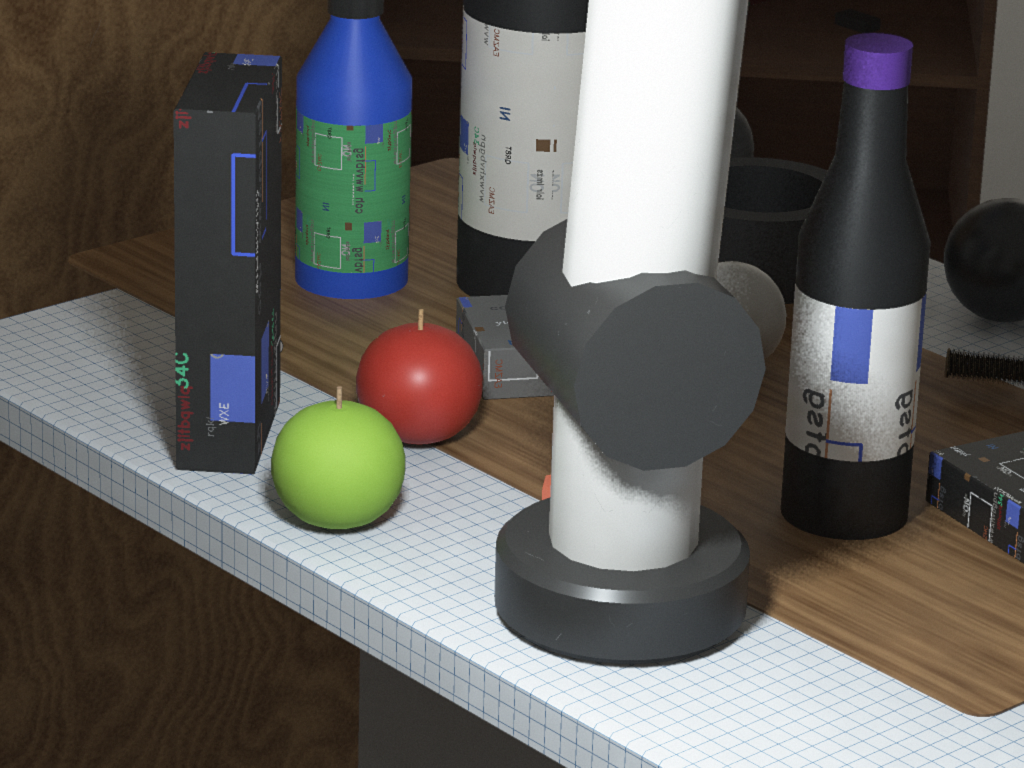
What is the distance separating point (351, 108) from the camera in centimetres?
184.0

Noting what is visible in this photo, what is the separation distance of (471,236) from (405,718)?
143.7 centimetres

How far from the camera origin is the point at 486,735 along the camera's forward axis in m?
3.233

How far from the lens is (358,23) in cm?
184.1

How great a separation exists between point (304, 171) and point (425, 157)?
2.096m

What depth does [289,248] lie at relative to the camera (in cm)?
195.0

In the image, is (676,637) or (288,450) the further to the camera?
(288,450)

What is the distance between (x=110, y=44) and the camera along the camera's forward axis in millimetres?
2190

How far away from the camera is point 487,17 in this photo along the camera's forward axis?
182.4 centimetres

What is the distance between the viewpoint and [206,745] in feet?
7.999

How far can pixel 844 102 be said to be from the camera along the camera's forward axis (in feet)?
5.138

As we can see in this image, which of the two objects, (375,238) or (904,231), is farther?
(375,238)

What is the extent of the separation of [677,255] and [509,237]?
1.360 feet

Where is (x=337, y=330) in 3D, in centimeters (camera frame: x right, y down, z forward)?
(-9.2, -2.8, 184.0)

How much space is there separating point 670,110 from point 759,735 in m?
0.261

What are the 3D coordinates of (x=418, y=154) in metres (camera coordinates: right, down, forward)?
(-0.106, -0.260, 3.958)

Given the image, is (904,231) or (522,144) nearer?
(904,231)
